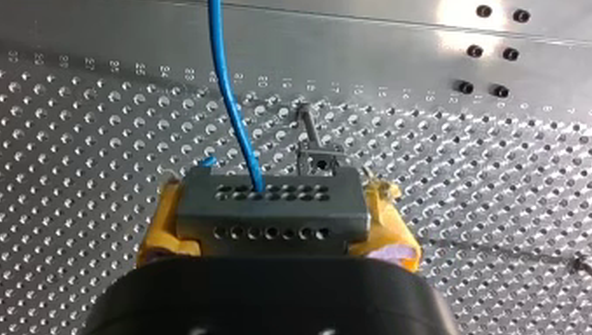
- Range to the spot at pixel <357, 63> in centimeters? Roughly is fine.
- The depth of the spot at pixel <357, 63> is 43 cm.
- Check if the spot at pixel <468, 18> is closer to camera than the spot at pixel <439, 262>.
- yes
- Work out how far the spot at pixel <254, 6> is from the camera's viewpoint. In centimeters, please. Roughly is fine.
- The range from the camera to the spot at pixel <254, 6> is 41 cm.
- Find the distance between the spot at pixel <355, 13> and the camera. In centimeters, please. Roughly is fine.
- The depth of the spot at pixel <355, 13> is 41 cm.
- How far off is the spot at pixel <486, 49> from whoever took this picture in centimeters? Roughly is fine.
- The spot at pixel <486, 49> is at a depth of 43 cm.
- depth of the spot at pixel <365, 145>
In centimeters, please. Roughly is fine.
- From the lens, the spot at pixel <365, 145> is about 45 cm away.
